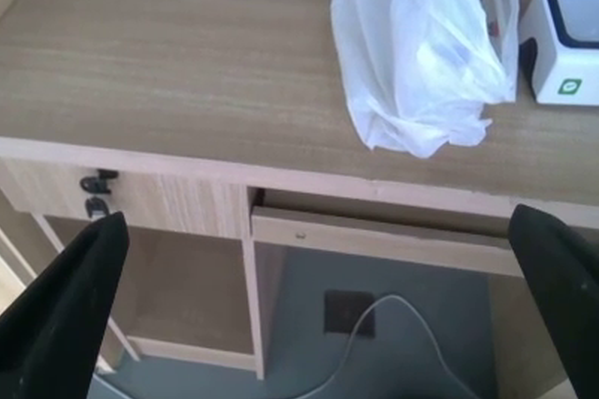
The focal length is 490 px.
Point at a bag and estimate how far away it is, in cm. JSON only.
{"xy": [427, 67], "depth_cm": 36.4}
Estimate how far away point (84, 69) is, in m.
0.494
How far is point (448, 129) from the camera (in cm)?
39.2
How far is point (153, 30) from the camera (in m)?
0.533
